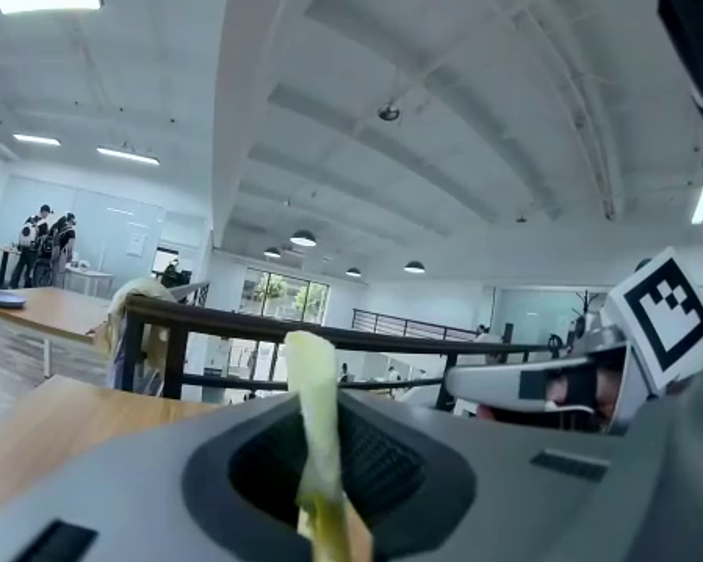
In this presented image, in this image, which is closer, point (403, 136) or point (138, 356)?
point (138, 356)

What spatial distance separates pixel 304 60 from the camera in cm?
197.6

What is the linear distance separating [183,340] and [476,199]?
5.21 m

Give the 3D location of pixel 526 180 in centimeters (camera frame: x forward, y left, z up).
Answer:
(316.4, -275.9, 149.8)

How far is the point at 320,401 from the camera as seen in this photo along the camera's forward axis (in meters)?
0.10

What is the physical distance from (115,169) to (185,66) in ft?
9.40

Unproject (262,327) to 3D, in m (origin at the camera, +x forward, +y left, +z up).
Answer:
(0.737, 0.291, -0.158)

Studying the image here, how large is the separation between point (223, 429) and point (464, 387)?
16.3 cm

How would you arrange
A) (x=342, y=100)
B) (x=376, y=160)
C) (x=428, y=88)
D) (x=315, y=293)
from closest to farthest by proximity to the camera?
1. (x=428, y=88)
2. (x=342, y=100)
3. (x=376, y=160)
4. (x=315, y=293)

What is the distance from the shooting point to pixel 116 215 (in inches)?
120.96

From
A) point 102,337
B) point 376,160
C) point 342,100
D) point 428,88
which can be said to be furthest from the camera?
point 376,160

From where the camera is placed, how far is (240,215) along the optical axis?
5260mm

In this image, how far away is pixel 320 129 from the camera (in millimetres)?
3030

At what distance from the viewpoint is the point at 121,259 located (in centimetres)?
312.6

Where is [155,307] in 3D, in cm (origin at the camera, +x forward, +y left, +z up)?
(55.8, 57.4, -8.6)

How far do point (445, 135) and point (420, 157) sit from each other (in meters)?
0.66

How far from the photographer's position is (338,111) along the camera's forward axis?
279.9 cm

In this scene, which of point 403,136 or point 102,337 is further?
point 403,136

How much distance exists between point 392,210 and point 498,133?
8.633 feet

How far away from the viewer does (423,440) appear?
0.07m

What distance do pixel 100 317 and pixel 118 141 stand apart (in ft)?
15.40

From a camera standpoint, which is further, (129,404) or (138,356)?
(138,356)

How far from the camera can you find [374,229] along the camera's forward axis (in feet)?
19.19
